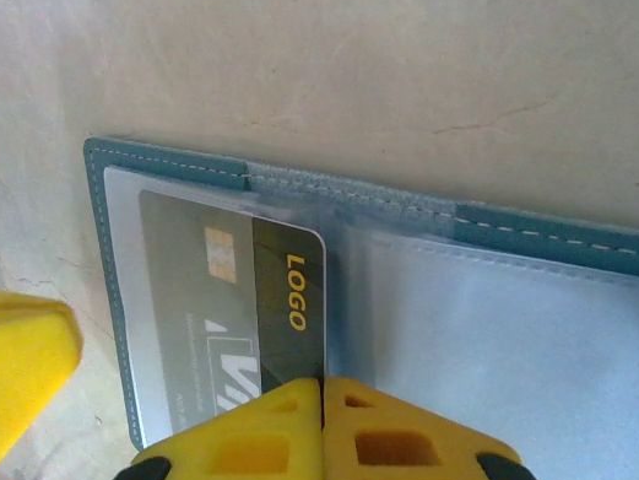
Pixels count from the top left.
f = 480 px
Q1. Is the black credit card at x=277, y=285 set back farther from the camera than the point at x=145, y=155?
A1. No

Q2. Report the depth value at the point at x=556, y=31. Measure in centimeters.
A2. Roughly 6.2 centimeters from the viewpoint.

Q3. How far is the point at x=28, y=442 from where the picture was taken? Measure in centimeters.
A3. It's 26.0 centimeters away.

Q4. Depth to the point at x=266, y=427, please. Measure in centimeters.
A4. I'd estimate 7.3 centimeters.

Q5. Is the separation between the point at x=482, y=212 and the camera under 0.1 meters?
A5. Yes

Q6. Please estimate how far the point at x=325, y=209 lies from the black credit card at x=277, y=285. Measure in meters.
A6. About 0.018 meters, straight-line.

